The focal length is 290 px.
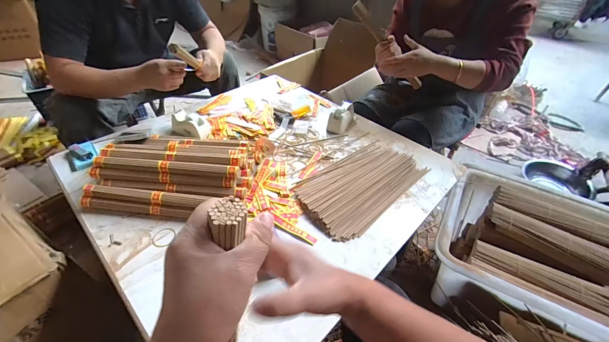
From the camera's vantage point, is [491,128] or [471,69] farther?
[491,128]

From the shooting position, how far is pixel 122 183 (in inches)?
24.67

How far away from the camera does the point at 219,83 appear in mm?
1156

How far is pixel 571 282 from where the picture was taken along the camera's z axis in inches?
28.62

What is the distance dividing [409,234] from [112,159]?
664mm

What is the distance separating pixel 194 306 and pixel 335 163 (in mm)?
616

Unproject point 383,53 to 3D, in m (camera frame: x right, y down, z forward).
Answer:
(0.231, -0.343, 0.833)

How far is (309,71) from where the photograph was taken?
1.44m

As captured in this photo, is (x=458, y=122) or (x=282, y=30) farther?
(x=282, y=30)

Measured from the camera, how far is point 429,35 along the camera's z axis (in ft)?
3.08

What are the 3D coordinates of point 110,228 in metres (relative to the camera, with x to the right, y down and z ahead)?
(-0.395, 0.118, 0.582)

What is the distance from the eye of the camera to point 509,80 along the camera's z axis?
819 mm

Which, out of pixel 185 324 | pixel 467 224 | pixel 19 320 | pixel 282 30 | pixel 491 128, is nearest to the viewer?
pixel 185 324

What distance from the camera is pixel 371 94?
103.4cm

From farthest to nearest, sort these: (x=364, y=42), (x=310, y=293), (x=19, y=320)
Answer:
(x=364, y=42)
(x=19, y=320)
(x=310, y=293)

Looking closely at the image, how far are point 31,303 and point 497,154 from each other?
1.78 meters

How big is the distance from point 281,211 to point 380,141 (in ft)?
1.29

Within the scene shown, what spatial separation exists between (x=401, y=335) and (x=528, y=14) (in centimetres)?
100.1

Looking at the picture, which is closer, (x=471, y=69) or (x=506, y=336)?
(x=506, y=336)

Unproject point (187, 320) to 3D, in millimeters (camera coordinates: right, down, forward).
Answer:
(-70, 89, 170)

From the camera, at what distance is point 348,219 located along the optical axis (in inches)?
23.95

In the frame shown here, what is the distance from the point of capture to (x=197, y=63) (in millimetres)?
850

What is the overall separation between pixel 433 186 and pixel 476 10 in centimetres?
63.9
